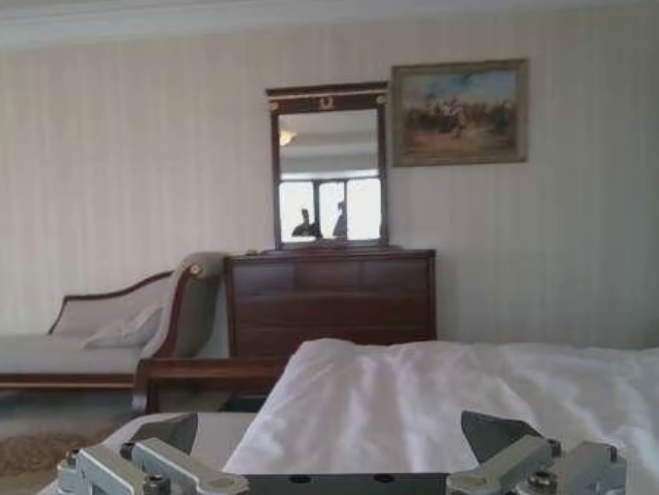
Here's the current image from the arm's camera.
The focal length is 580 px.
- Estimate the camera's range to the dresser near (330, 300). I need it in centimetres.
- 310.9 centimetres or so.
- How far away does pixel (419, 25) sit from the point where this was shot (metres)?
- 3.551 metres from the camera.
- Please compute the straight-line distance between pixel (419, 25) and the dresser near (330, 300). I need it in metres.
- I'd say 1.742 metres.
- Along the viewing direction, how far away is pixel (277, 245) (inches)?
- Roughly 139.3 inches from the viewpoint.
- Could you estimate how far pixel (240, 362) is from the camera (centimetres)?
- Pixel (240, 362) sits about 168.6 centimetres away.
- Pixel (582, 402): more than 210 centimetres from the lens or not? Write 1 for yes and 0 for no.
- 0
